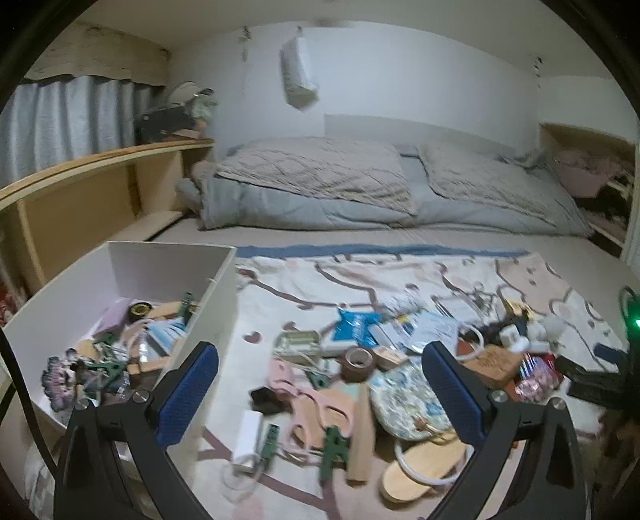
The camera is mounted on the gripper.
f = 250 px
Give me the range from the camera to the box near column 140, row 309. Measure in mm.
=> Around 313 mm.
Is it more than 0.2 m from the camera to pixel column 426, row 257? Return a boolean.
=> True
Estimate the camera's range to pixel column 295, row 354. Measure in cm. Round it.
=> Around 29 cm.
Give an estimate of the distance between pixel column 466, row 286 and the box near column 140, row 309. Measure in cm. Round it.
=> Around 58 cm.
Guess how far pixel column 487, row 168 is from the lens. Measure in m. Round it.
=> Around 0.80 m.
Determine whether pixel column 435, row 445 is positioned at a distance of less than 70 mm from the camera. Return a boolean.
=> False
